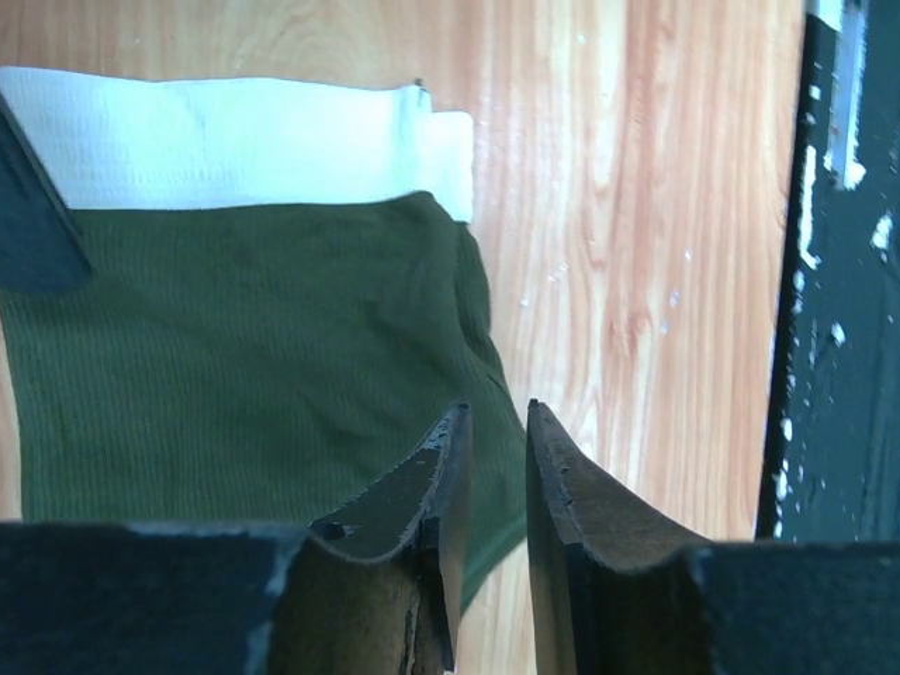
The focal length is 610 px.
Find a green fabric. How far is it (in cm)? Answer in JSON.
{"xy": [255, 362], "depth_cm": 19.0}
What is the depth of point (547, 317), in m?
0.21
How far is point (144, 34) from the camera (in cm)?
17.7
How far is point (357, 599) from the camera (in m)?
0.04
